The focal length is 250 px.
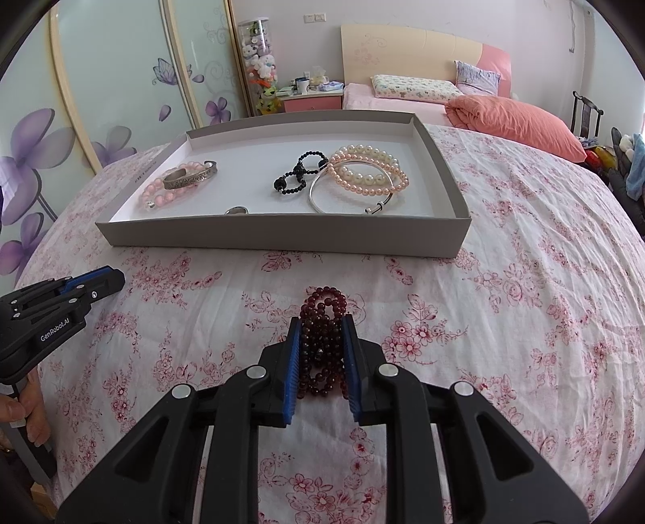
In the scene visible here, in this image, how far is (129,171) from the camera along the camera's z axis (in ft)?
1.109

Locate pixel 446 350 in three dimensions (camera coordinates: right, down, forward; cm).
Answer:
(6.5, 4.7, 11.3)

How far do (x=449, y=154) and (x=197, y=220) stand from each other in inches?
10.64

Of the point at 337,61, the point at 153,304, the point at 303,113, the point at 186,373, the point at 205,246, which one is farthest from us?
the point at 337,61

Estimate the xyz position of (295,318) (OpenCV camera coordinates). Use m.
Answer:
(-0.012, 0.026, 0.113)

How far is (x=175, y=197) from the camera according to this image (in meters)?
0.228

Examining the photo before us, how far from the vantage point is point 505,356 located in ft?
0.339

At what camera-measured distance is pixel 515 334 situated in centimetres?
11.0

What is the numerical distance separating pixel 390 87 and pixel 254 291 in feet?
5.646

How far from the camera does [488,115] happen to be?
724 mm

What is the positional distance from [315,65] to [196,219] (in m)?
2.157

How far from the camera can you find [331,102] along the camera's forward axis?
155.8cm

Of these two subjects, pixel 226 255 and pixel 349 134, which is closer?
pixel 226 255

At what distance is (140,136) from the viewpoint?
0.859 meters

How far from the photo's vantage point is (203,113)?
1289 mm

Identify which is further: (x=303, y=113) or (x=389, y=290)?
(x=303, y=113)

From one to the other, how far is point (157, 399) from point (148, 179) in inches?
10.28

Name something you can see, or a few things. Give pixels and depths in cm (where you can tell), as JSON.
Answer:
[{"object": "pink floral sheet", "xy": [503, 282], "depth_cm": 13.3}, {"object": "nightstand", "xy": [312, 98], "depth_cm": 155.3}, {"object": "dark red bead bracelet", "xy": [322, 322]}, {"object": "tray", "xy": [281, 233], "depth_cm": 15.1}]
